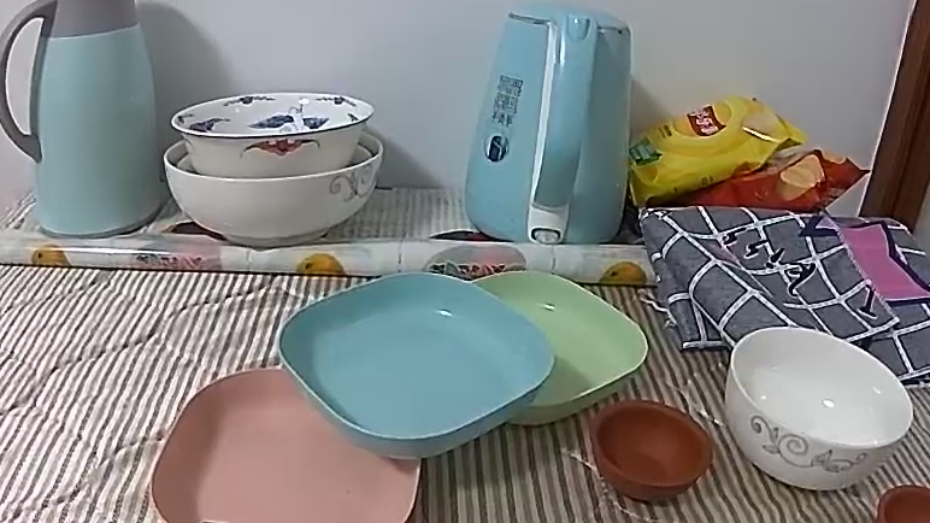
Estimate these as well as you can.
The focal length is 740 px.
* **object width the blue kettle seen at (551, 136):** 13 centimeters
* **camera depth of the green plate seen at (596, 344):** 52 centimeters
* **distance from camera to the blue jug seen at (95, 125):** 52 centimeters
